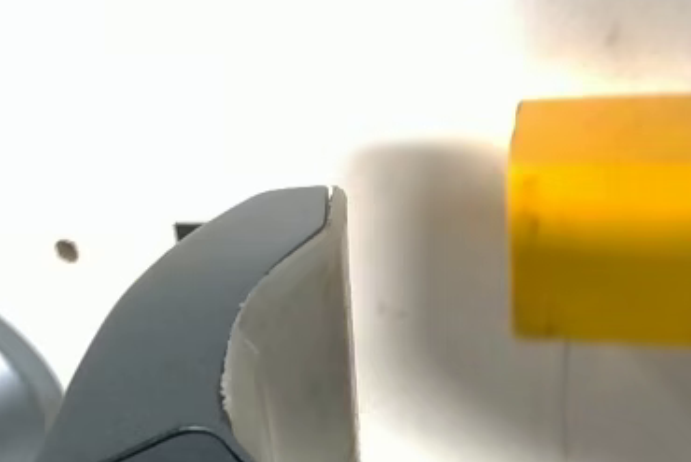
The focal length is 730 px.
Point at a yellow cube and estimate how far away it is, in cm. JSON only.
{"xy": [619, 217], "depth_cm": 13.9}
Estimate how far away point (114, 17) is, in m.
0.189
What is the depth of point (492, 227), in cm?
19.1
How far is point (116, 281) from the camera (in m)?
0.235
